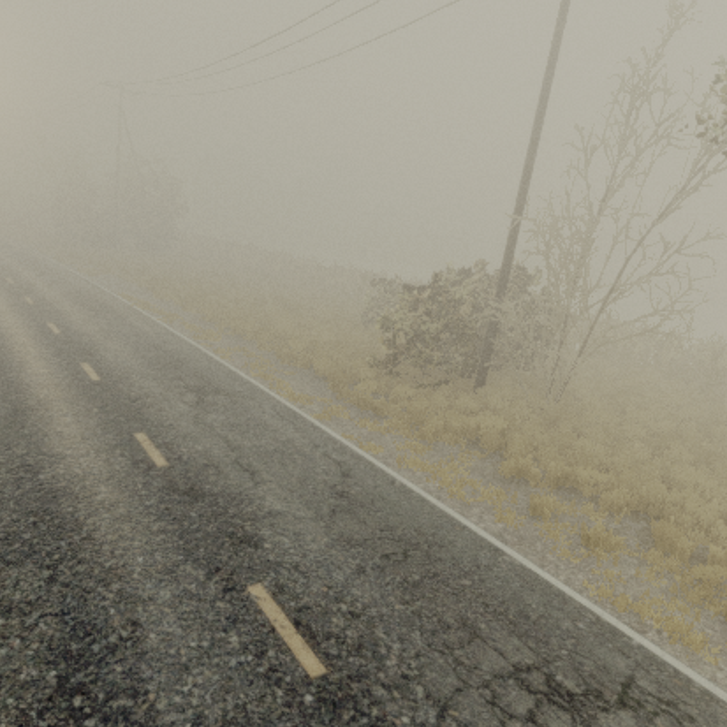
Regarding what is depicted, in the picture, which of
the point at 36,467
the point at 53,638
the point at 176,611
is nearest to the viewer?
the point at 53,638

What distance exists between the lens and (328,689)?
4866 mm

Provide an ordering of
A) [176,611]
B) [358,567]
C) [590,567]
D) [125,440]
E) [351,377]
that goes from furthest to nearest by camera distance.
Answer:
[351,377]
[125,440]
[590,567]
[358,567]
[176,611]

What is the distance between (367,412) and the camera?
13.6 meters

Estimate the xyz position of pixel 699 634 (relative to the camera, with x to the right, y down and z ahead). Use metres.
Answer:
(3.94, 3.20, 6.38)

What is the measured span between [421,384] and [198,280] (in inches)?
772

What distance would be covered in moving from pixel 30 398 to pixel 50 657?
7656mm

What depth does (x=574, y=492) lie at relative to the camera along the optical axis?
412 inches

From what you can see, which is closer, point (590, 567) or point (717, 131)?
point (590, 567)

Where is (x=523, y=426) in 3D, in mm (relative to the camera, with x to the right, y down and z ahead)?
(3881, 1593, 13652)

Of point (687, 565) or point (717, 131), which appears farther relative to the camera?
point (717, 131)

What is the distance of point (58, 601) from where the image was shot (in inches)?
223

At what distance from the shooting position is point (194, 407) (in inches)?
465

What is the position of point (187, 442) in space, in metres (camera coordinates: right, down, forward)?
(-3.16, 1.45, 9.95)

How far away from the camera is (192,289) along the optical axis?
25.7 m

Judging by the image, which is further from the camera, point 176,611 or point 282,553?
point 282,553

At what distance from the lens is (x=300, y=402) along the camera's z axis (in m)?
13.6

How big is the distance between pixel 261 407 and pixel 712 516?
8962 mm

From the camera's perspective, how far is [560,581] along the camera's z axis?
7.22 m

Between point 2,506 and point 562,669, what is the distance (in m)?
7.23

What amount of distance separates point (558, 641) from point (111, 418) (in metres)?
8.67

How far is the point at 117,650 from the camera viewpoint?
5.07 m
